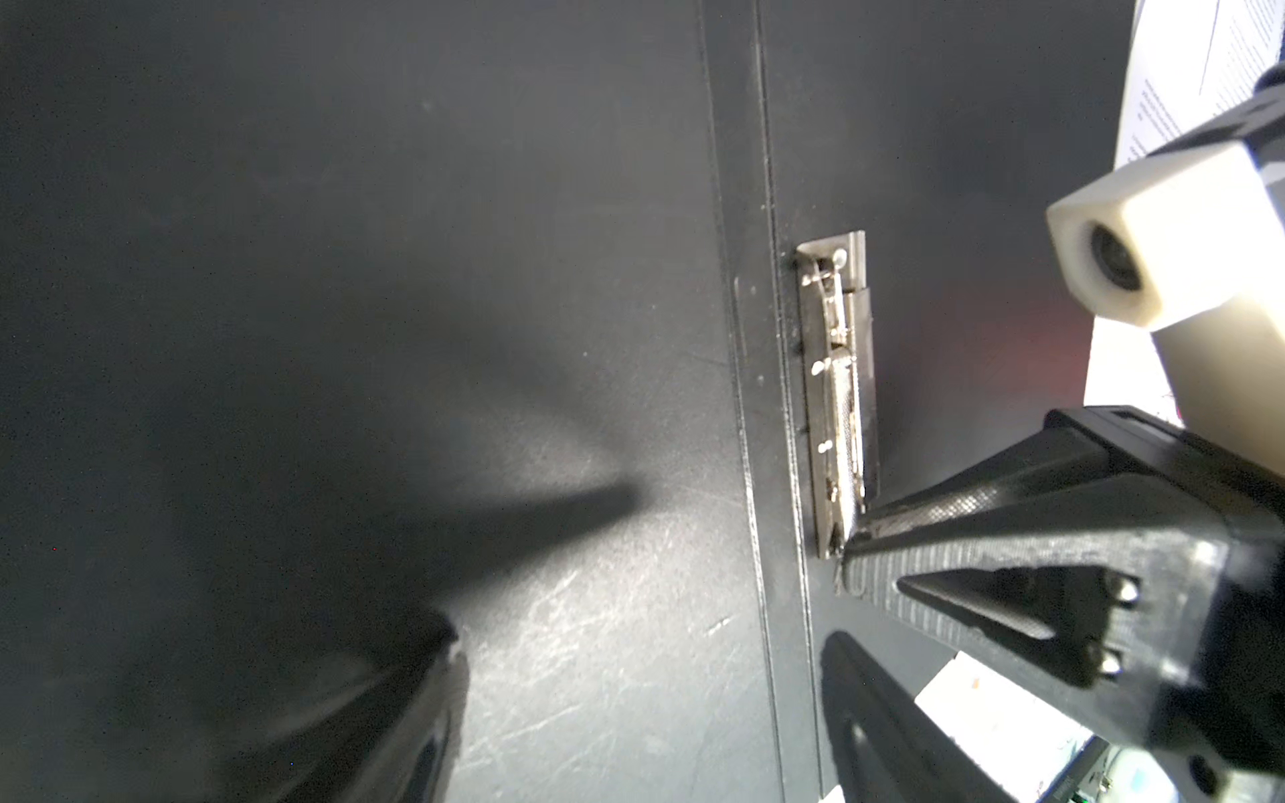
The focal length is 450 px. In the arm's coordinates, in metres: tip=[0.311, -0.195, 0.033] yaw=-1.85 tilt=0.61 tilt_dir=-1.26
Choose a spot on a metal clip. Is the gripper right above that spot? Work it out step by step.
Metal clip: pixel (827, 260)
Where the gripper would land: (593, 606)
Offset right in the picture ~ 0.071 m
Offset up in the picture ~ 0.082 m
Picture right, in the arm's axes = (cos(yaw), sin(yaw)) = (cos(-1.85), sin(-1.85)) = (-0.276, -0.961)
Picture up, in the arm's axes = (-sin(yaw), cos(yaw)) = (0.961, -0.276)
Move = offset right * picture right + offset up * picture up = 0.071 * (-0.276, -0.961) + 0.082 * (0.961, -0.276) = (0.059, -0.091) m
New position = tip + move = (0.311, -0.195) + (0.059, -0.091) = (0.370, -0.286) m
Length of the move = sqrt(0.059**2 + (-0.091)**2) = 0.108 m
Lined up (within 0.02 m)? 0.108 >= 0.02, so no
